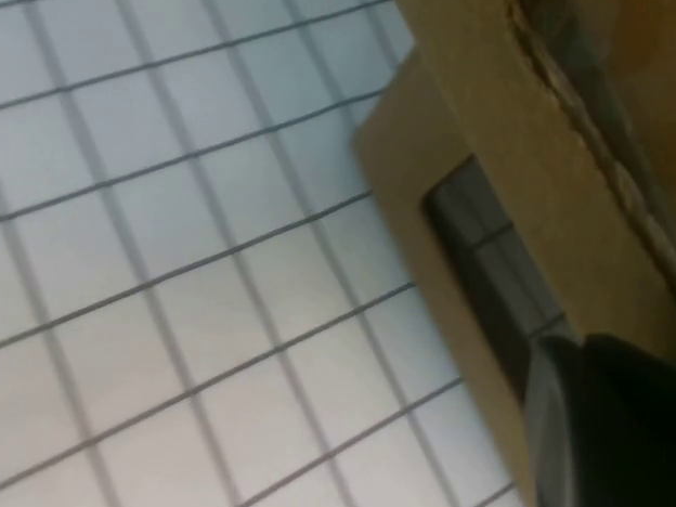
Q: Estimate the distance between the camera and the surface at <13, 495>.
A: 24.2 centimetres
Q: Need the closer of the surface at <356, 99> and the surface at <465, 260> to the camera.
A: the surface at <465, 260>
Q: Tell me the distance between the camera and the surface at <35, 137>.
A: 29.3 centimetres
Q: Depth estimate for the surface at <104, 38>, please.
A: 32.1 centimetres
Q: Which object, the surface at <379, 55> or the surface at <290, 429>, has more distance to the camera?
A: the surface at <379, 55>
